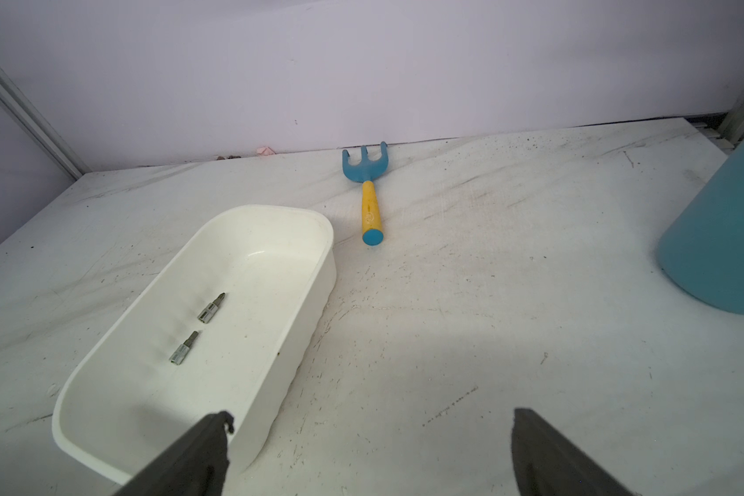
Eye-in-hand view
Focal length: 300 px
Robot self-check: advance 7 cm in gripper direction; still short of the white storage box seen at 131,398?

yes

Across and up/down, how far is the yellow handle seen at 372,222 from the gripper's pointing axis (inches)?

right 0.2 in, down 1.4 in

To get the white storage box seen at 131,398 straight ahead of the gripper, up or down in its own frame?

down

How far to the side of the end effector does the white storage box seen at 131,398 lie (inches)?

left 8.6 in

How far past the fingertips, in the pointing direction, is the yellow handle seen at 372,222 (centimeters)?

~27.5 cm

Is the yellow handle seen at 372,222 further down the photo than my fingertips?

no

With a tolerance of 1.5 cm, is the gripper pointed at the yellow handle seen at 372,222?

no

